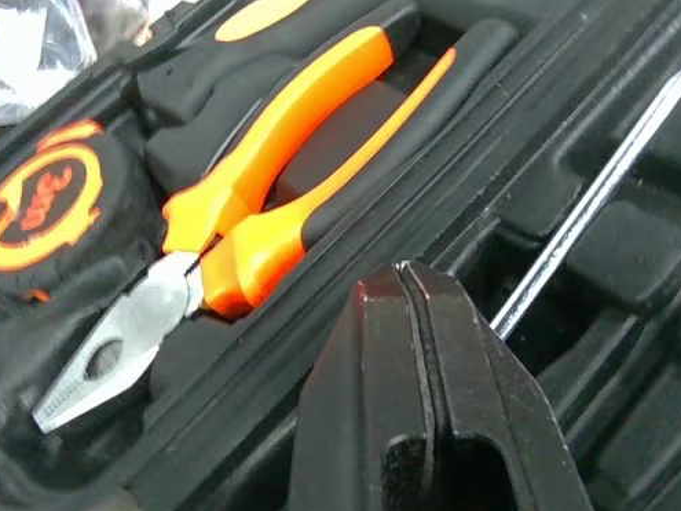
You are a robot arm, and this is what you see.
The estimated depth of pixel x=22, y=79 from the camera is 0.184 meters.
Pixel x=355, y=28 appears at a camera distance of 0.138 meters.
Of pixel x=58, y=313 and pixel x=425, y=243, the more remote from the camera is pixel x=58, y=313.
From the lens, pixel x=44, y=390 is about 0.119 meters away.
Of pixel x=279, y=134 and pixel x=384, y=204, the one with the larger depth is pixel x=279, y=134.
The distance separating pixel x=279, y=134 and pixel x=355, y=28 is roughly 0.035 meters.
